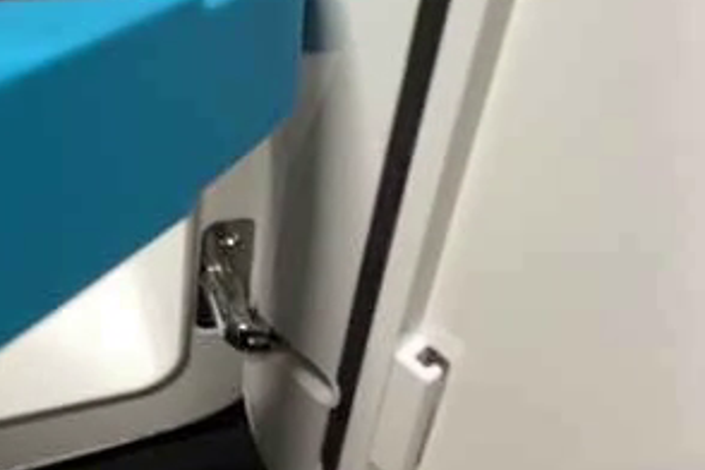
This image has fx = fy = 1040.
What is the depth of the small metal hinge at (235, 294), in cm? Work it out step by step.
True span ≈ 3.0 cm
Opposite edges: (218, 222), (248, 350)
Span in pixels = √((248 - 218)² + (350 - 222)²) = 131 px
Distance from the camera = focal length · true span / span in pixels = 1040 · 3.0 / 131 = 23.8 cm
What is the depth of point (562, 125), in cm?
15.6
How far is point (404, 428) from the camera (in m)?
0.210
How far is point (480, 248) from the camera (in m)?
0.180
